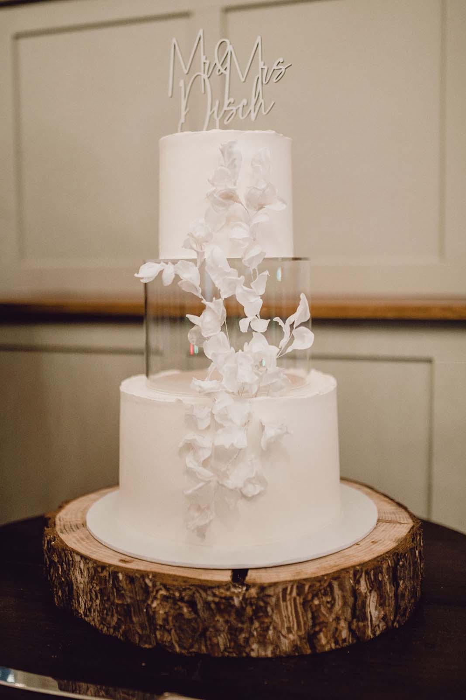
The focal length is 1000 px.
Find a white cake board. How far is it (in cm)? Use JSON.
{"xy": [241, 557], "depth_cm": 109.4}
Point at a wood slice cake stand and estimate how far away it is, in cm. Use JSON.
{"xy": [239, 593], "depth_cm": 103.3}
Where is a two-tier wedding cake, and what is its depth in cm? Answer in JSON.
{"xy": [245, 402], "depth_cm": 110.1}
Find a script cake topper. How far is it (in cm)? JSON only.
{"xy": [226, 70], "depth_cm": 122.9}
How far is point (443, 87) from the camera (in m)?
1.57
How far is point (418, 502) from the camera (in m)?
1.64
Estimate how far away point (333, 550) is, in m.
1.11
